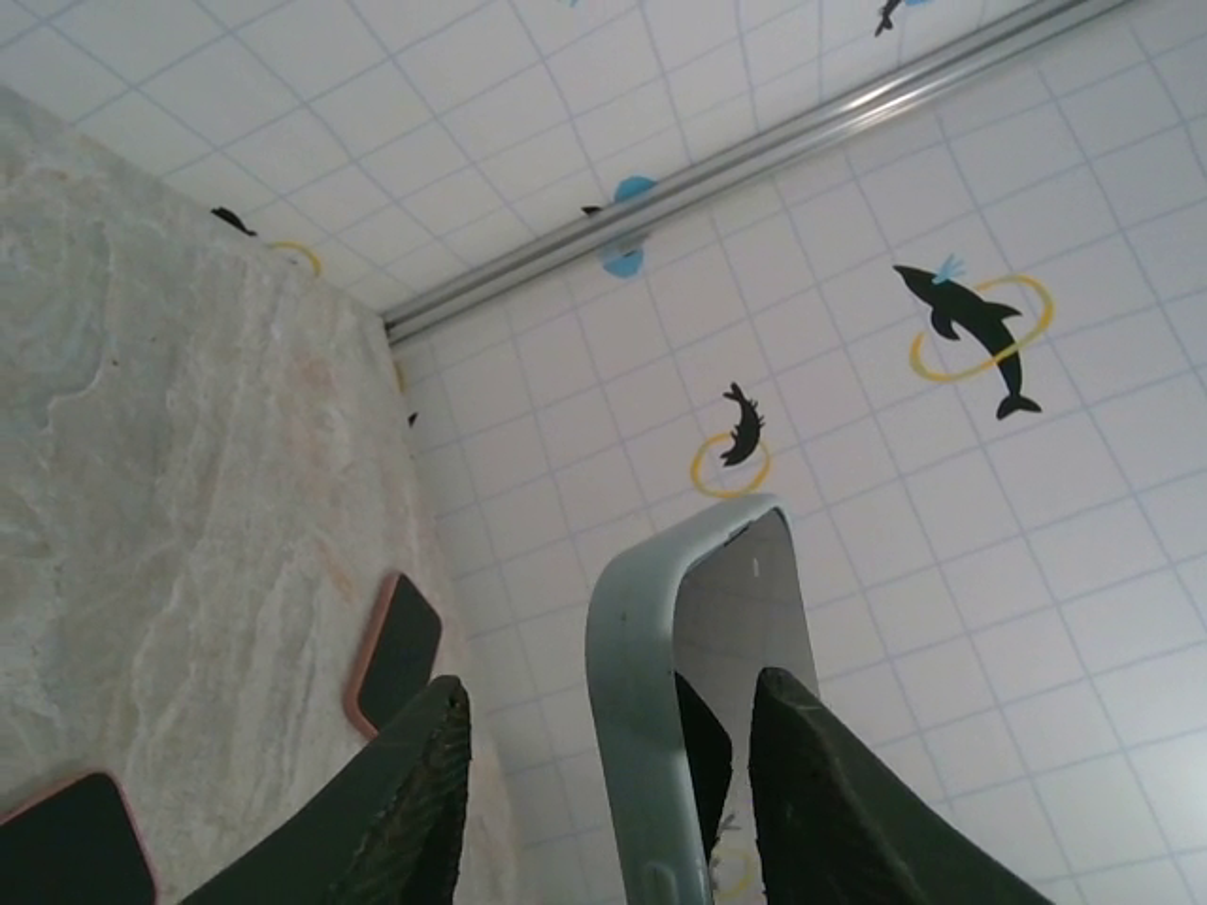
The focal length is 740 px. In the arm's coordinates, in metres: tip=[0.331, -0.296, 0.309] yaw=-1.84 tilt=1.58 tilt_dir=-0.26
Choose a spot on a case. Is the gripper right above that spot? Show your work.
Case: at (642, 717)
Going straight down, the gripper lands at: (611, 710)
Offset right in the picture: about -0.001 m
Offset up in the picture: about -0.003 m
Picture right, in the arm's axes = (cos(yaw), sin(yaw)) = (cos(-1.84), sin(-1.84)) = (-0.266, -0.964)
Picture up, in the arm's axes = (-sin(yaw), cos(yaw)) = (0.964, -0.266)
Move = offset right * picture right + offset up * picture up = -0.001 * (-0.266, -0.964) + (-0.003) * (0.964, -0.266) = (-0.003, 0.002) m
New position = tip + move = (0.331, -0.296) + (-0.003, 0.002) = (0.328, -0.294) m
Length of the move = sqrt((-0.003)^2 + 0.002^2) = 0.004 m
Lined up (within 0.02 m)? 0.004 < 0.02, so yes
